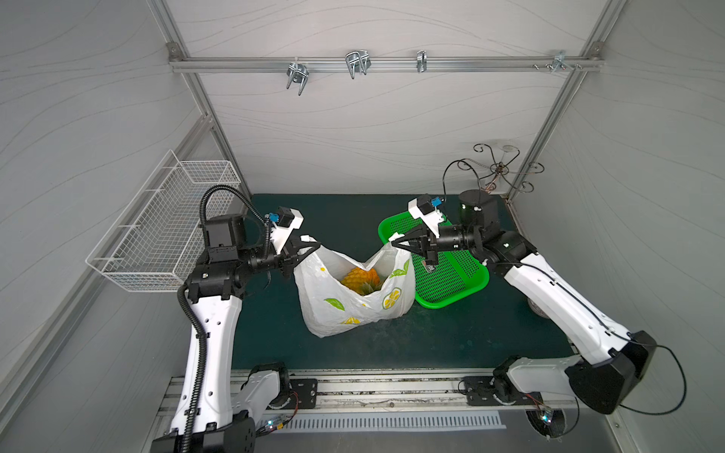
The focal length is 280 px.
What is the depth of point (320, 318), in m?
0.727
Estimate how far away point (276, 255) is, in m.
0.563
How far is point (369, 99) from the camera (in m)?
0.933
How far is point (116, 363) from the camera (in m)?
0.601
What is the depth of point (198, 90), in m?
0.872
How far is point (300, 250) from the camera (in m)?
0.608
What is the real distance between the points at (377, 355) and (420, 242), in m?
0.421
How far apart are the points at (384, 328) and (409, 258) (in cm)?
33.1
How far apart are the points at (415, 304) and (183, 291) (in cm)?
60.3
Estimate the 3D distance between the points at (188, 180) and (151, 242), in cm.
22.0
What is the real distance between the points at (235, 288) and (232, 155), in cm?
78.6
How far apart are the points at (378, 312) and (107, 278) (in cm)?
57.6
